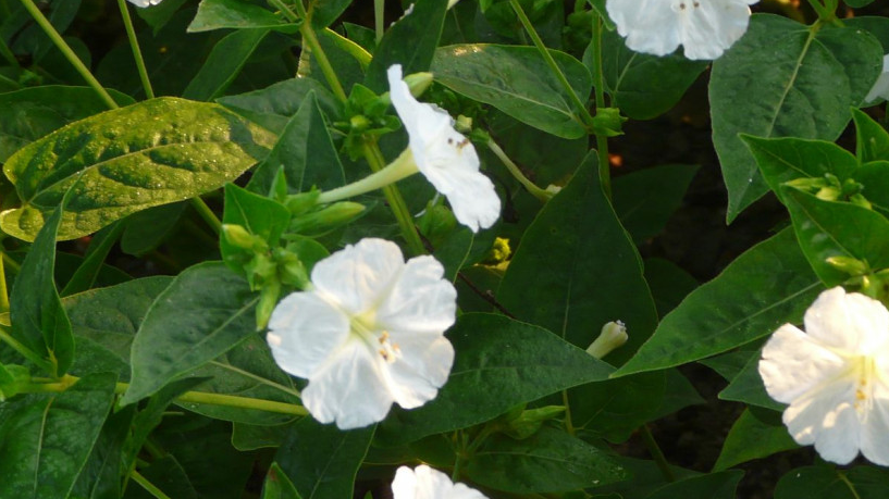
the green leaf at (127, 163) vs the flower petal at (358, 274) farther ... the green leaf
distance from camera to point (29, 408) ... 30.2 cm
spatial distance the flower petal at (358, 274) to point (29, 408) ... 7.2 cm
depth of point (581, 272) ... 34.4 cm
point (571, 270) observed depth ... 34.4 cm
